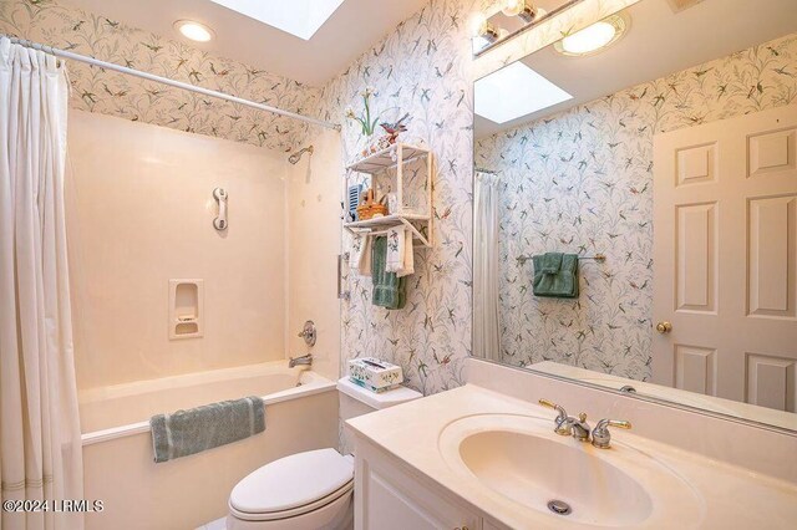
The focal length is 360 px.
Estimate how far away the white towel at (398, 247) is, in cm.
154.4
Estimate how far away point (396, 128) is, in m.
1.64
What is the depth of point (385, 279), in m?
1.71
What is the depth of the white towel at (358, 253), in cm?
188.0
